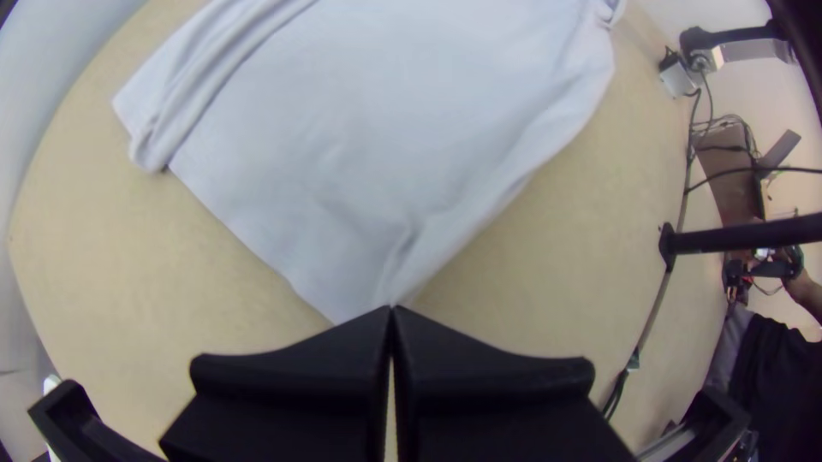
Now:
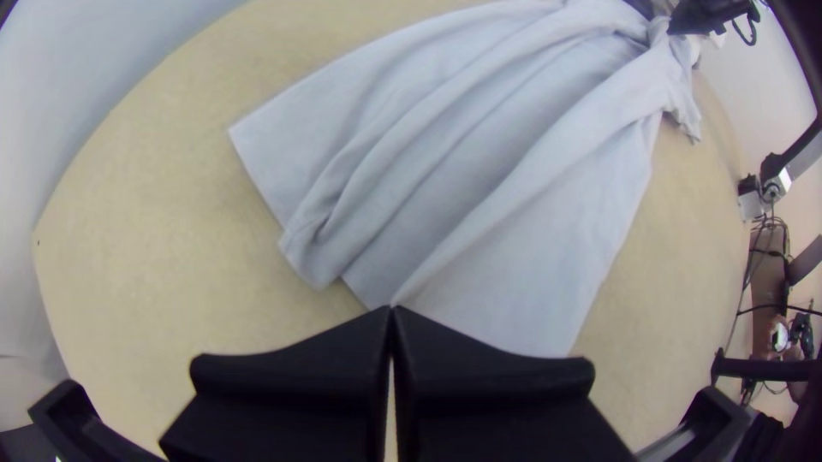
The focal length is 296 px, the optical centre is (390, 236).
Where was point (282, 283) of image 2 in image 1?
[139, 184]
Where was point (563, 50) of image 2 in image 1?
out of view
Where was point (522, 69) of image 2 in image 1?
out of view
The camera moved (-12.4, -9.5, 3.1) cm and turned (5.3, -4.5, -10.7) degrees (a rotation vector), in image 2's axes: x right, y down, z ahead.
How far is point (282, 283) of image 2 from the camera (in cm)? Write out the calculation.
Match in image 1: (139, 184)
Lens distortion: too large to triangulate
Depth ≈ 17.4 cm
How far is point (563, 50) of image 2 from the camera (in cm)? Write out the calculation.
Match in image 1: out of view, so can't triangulate
Depth ≈ 20.4 cm
